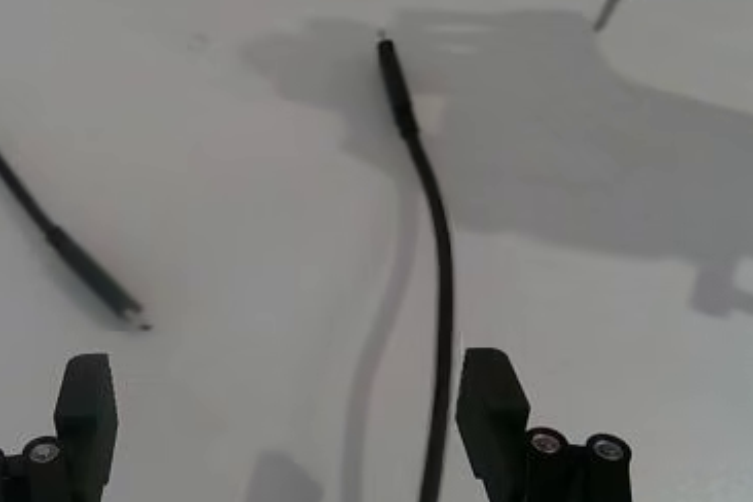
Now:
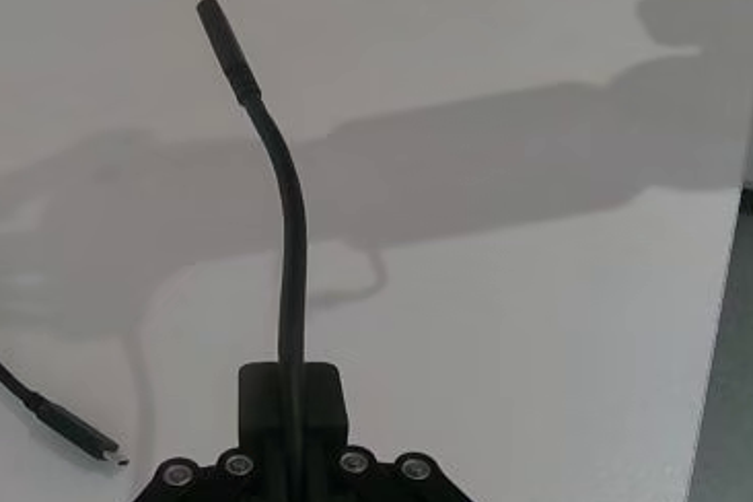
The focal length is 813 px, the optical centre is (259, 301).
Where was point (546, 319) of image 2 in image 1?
[668, 368]
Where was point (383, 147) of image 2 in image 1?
[535, 114]
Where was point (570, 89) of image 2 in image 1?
out of view
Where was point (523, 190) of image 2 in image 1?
[679, 212]
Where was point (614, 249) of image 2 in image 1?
out of view
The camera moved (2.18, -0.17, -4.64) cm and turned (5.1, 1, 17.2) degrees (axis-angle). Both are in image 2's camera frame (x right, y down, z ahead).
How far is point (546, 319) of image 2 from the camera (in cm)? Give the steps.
In image 1: (668, 368)
Lens distortion: small
With the camera's turn undone = (668, 368) rotated by (-5.1, -1, -17.2) degrees = (665, 318)
Parallax in x = 665 − 546 = 119 px
Pixels from centre = 665 − 259 = 406 px
Depth = (focal length × move right − pixels from centre × move ahead) ÷ parallax = (813 × 2.18 − 406 × (-4.64)) ÷ 119 = (1772.34 − (-1883.84)) ÷ 119 = 3656.18 ÷ 119 = 30.7 cm
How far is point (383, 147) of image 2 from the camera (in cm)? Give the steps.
In image 1: (535, 114)
Lens distortion: small
With the camera's turn undone = (535, 114) rotated by (-5.1, -1, -17.2) degrees = (459, 120)
Parallax in x = 459 − 383 = 76 px
Pixels from centre = 459 − 259 = 200 px
Depth = (focal length × move right − pixels from centre × move ahead) ÷ parallax = (813 × 2.18 − 200 × (-4.64)) ÷ 76 = (1772.34 − (-928)) ÷ 76 = 2700.34 ÷ 76 = 35.5 cm
